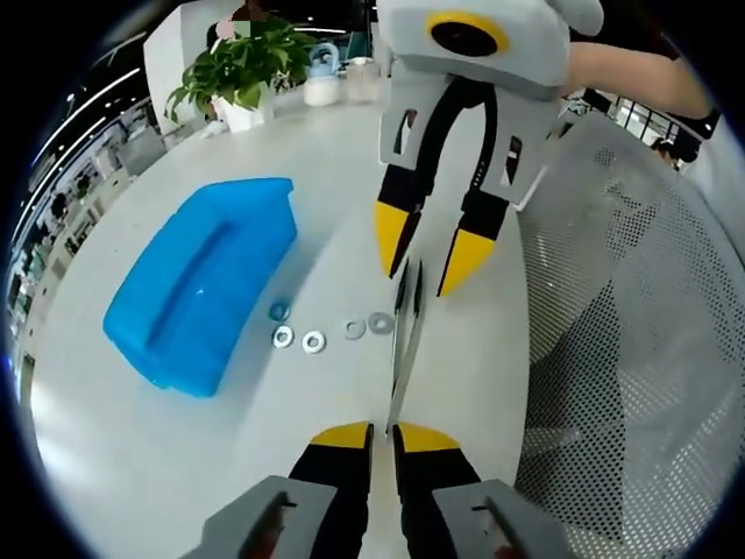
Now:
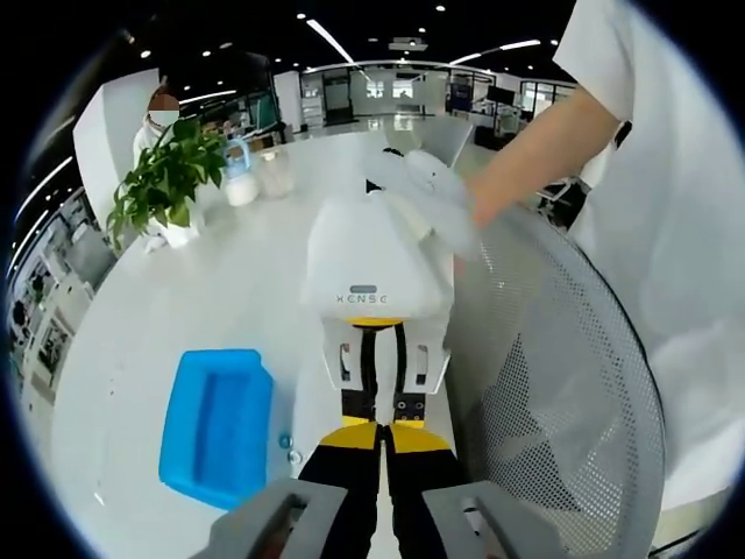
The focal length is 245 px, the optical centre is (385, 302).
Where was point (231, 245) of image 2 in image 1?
[297, 129]
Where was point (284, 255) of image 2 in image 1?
[355, 139]
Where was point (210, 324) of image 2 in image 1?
hidden
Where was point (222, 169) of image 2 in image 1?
[306, 67]
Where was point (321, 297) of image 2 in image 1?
moved
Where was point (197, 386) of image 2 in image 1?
[202, 228]
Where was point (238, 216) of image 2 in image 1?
[311, 112]
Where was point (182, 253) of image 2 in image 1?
[242, 137]
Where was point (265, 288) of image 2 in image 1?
[324, 159]
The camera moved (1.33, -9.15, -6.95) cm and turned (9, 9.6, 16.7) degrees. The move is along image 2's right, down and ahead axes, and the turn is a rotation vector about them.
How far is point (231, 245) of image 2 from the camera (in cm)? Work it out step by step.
In image 1: (297, 129)
Lens distortion: too large to triangulate
Depth ≈ 46.4 cm
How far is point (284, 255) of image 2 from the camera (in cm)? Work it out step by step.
In image 1: (355, 139)
Lens distortion: too large to triangulate
Depth ≈ 41.9 cm
